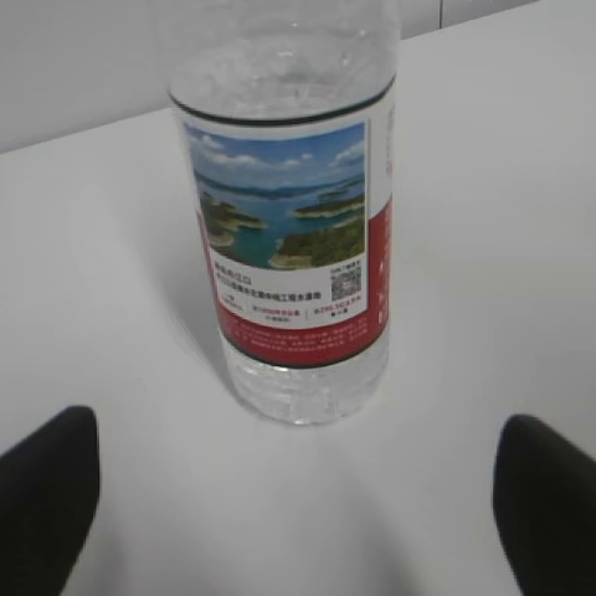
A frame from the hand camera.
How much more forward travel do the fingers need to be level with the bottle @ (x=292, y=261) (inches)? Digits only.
2.3

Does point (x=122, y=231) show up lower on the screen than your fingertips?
no

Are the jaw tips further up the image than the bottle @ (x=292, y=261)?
no

